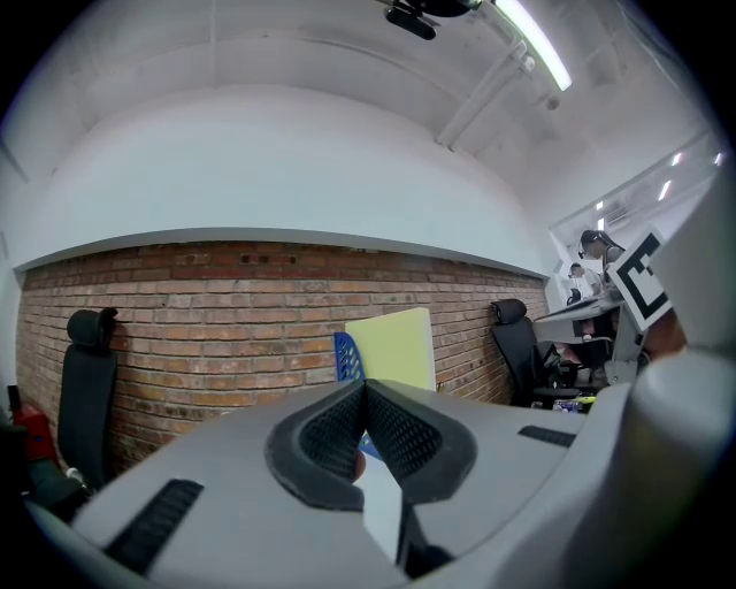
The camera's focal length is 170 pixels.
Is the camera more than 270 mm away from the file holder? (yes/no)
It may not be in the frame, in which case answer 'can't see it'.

Yes.

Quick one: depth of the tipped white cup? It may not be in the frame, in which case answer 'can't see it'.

can't see it

